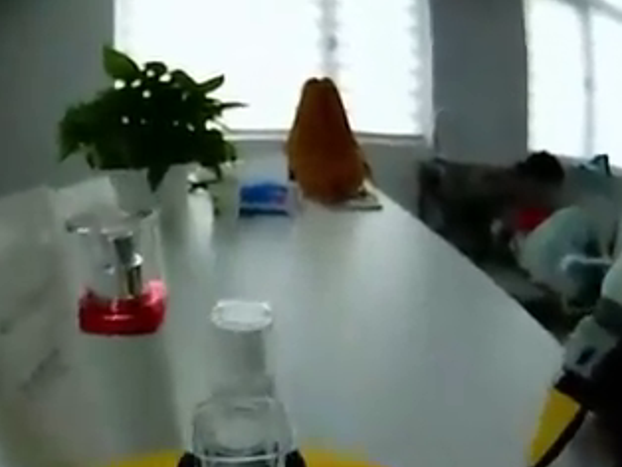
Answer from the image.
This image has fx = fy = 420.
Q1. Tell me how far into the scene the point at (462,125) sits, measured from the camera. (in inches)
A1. 88.8in

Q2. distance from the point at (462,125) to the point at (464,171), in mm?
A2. 293mm

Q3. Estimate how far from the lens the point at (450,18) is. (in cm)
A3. 210.8cm

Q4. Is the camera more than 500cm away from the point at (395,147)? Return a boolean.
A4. False

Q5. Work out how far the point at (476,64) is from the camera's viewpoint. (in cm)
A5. 217.7cm

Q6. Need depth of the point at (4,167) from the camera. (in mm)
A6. 2001mm

